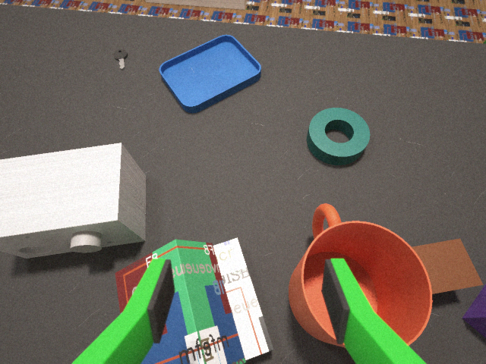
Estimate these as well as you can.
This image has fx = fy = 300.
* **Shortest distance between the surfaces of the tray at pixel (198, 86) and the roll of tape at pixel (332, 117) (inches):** 3.9 inches
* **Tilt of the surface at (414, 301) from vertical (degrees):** 0 deg
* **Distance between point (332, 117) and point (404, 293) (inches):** 7.8 inches
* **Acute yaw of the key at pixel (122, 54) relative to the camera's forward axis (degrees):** 19 deg
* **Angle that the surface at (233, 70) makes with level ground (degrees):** 0 deg
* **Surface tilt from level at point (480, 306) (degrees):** 90 deg
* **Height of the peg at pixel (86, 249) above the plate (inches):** 0.5 inches
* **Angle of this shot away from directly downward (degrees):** 26 deg
